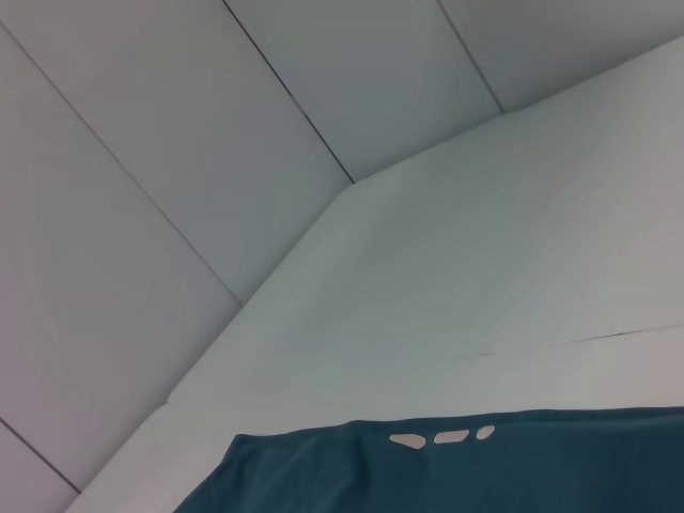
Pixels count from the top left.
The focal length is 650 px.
is the camera less than 0.82 metres away from the spot at <356, 140> -> no
What's the spatial distance between the shirt near <481, 476> and the pale panelled wall near <266, 96>? Measure in meters. Just the number. -> 0.98
Check which of the shirt near <481, 476> and the spot at <429, 314> is farther from the camera. -> spot at <429, 314>
does the camera sit more than 0.5 metres from the spot at <485, 71> -> yes
What depth does the camera see the pale panelled wall near <266, 96> at? Measure in meters. Just the number. -> 1.27
Of the spot at <419, 50> and the spot at <518, 238>, which one is farther from the camera? -> spot at <419, 50>
Estimate the distance that separates the spot at <518, 238> and the spot at <419, 50>. Measure in meters. Just the number. -> 0.52
The spot at <286, 248> is how far from the camera? Measure in meters. Just the number. -> 1.26
